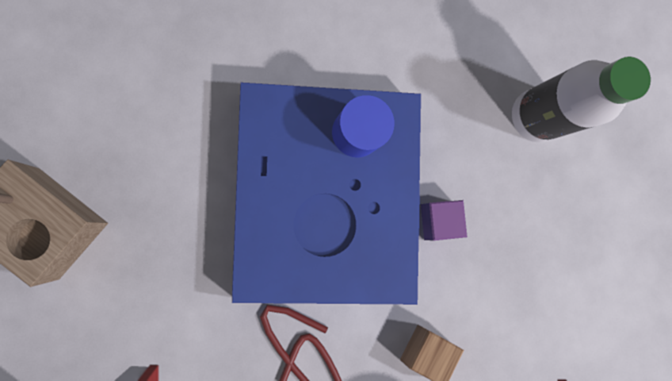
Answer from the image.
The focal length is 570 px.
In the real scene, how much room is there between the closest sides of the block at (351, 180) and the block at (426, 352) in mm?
23 millimeters
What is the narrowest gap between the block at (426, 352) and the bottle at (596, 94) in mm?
190 millimeters
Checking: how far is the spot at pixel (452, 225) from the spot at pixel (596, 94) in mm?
146 millimeters
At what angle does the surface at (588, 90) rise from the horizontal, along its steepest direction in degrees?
66 degrees
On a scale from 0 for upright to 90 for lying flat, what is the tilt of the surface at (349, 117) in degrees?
90 degrees
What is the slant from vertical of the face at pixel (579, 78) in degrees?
24 degrees
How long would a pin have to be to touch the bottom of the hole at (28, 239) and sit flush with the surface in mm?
23 millimeters
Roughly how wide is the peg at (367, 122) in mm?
40 millimeters
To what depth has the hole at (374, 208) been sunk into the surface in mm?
4 millimeters
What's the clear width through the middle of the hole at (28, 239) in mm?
28 millimeters
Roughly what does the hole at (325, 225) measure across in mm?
50 millimeters
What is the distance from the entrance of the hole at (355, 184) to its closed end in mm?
6 millimeters
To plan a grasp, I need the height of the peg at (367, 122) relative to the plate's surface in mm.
44 millimeters
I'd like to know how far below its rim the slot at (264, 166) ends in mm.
5 millimeters
